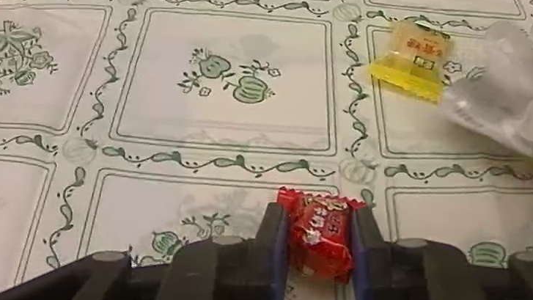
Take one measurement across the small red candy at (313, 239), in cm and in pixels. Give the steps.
True size: about 2.4 cm
Endpoints: (311, 277), (317, 193)
Size in the image = sqrt((317 - 311)^2 + (277 - 193)^2) = 84 px
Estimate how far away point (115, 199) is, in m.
0.178
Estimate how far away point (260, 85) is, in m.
0.224
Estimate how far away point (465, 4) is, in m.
0.277
